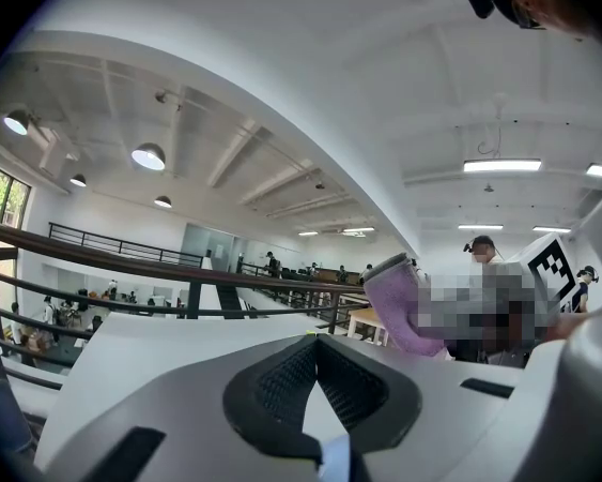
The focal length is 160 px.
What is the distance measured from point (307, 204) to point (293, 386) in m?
5.660

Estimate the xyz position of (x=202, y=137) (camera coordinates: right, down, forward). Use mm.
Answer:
(-2413, -2538, 3349)

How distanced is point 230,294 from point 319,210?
4421 millimetres

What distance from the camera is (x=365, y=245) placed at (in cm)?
555.7

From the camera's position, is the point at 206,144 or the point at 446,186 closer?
the point at 446,186

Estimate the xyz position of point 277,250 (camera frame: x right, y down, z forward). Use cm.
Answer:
(-93.3, 35.6, 636.7)

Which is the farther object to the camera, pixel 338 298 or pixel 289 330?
pixel 338 298

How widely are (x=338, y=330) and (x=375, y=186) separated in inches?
111.73

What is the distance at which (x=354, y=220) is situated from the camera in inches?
226.73

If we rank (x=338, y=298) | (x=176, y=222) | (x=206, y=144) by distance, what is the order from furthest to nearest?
(x=176, y=222) > (x=206, y=144) > (x=338, y=298)

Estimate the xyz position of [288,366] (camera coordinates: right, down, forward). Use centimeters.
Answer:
(-0.8, 6.4, 6.9)

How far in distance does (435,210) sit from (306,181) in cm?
395.3

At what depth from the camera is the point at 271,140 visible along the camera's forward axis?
3.320 m

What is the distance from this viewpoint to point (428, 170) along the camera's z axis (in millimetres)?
2859

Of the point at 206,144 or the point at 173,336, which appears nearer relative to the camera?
the point at 173,336

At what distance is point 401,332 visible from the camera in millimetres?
158

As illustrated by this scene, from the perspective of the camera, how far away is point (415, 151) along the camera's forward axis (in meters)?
2.555

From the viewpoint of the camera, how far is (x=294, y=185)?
16.162ft

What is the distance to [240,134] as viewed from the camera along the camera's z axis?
323.5 centimetres

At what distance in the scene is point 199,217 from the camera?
18.004 feet

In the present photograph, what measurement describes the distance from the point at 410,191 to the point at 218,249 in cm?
661.8

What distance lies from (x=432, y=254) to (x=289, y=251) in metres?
5.224

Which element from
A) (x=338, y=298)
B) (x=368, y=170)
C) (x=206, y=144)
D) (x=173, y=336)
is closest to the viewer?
(x=173, y=336)
